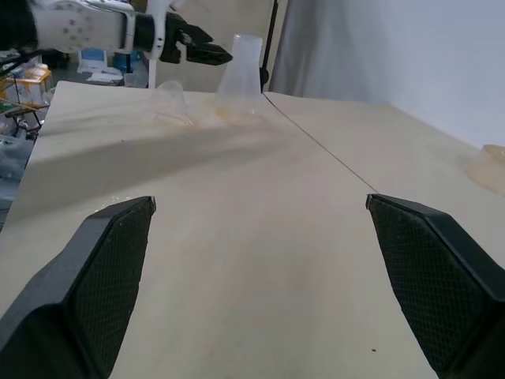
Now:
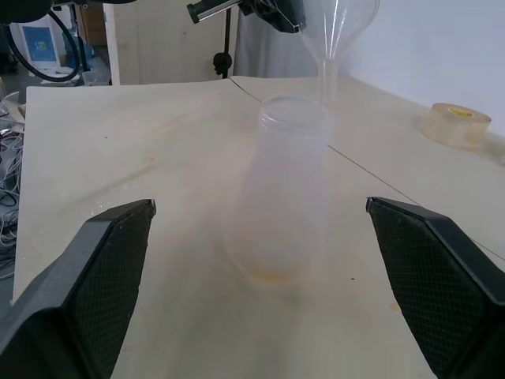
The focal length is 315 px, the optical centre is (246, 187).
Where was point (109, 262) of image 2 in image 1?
on the gripper
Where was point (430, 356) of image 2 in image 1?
on the gripper
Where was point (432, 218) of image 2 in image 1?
on the gripper
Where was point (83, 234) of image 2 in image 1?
on the gripper
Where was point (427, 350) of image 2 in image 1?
on the gripper
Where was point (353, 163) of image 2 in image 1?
hidden
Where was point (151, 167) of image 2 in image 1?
[164, 178]
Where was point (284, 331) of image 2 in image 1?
out of view
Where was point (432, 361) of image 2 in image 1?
on the gripper
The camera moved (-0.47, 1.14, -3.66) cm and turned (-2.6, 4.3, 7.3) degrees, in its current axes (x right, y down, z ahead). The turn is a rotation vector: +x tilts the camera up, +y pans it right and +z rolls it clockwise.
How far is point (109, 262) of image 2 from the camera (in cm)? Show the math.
Same point in image 1: it moves with the camera, so can't triangulate
Depth ≈ 6.9 cm
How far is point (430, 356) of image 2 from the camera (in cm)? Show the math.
Same point in image 1: it moves with the camera, so can't triangulate
Depth ≈ 7.1 cm
